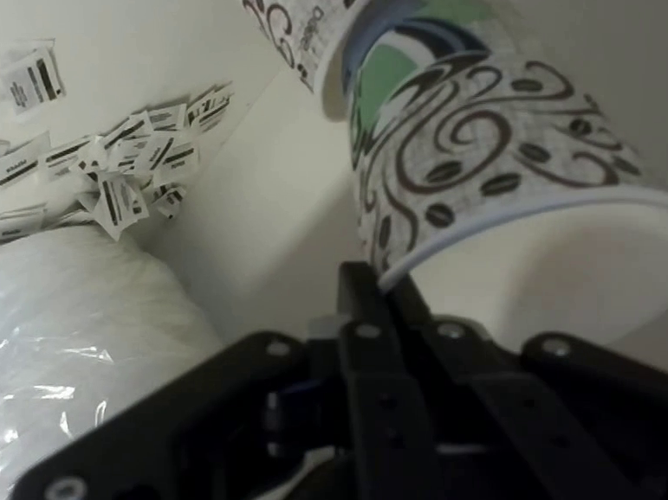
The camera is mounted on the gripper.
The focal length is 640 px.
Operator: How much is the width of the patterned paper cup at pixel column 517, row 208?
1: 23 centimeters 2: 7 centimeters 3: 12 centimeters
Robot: 2
